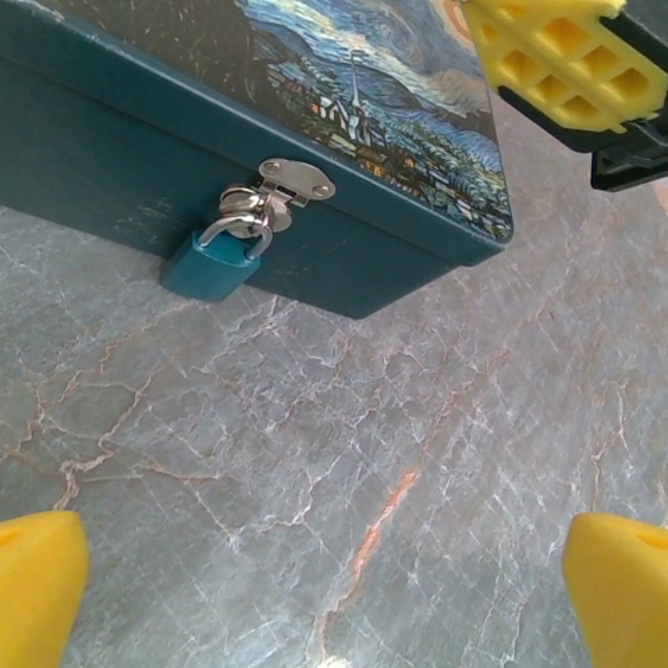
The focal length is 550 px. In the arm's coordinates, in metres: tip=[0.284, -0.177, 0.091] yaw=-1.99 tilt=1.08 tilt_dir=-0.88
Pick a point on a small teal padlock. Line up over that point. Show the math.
Small teal padlock: pixel (213, 262)
Spot straight below the gripper: (143, 564)
Error right in the picture ≈ 0.001 m
Error up in the picture ≈ 0.086 m
Picture right, in the arm's axes = (cos(yaw), sin(yaw)) = (cos(-1.99), sin(-1.99)) = (-0.407, -0.913)
Picture up, in the arm's axes = (-sin(yaw), cos(yaw)) = (0.913, -0.407)
Move = error right * picture right + error up * picture up = 0.001 * (-0.407, -0.913) + 0.086 * (0.913, -0.407) = (0.078, -0.036) m
Target = tip + move = (0.284, -0.177) + (0.078, -0.036) = (0.362, -0.213) m
Distance to move = sqrt(0.078^2 + (-0.036)^2) = 0.086 m
Lined up to begin with (within 0.02 m)? 0.086 >= 0.02, so no
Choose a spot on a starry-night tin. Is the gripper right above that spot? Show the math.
Starry-night tin: pixel (88, 153)
Spot straight below the gripper: (143, 564)
Error right in the picture ≈ -0.044 m
Error up in the picture ≈ 0.093 m
Picture right, in the arm's axes = (cos(yaw), sin(yaw)) = (cos(-1.99), sin(-1.99)) = (-0.407, -0.913)
Picture up, in the arm's axes = (-sin(yaw), cos(yaw)) = (0.913, -0.407)
Move = error right * picture right + error up * picture up = -0.044 * (-0.407, -0.913) + 0.093 * (0.913, -0.407) = (0.103, 0.002) m
Target = tip + move = (0.284, -0.177) + (0.103, 0.002) = (0.387, -0.175) m
Distance to move = sqrt(0.103^2 + 0.002^2) = 0.103 m
Lined up (within 0.02 m)? 0.103 >= 0.02, so no
